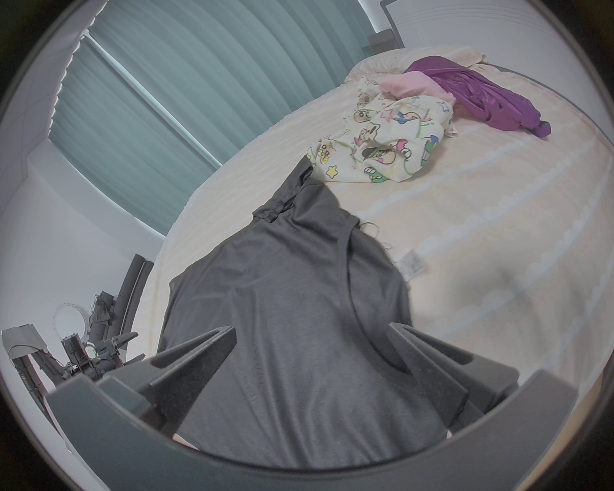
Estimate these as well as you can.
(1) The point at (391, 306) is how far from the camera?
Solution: 13.2 cm.
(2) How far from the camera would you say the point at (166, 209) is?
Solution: 167.5 cm.
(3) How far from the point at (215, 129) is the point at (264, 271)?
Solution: 158.5 cm.
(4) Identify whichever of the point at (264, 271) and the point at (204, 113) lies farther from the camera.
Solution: The point at (204, 113).
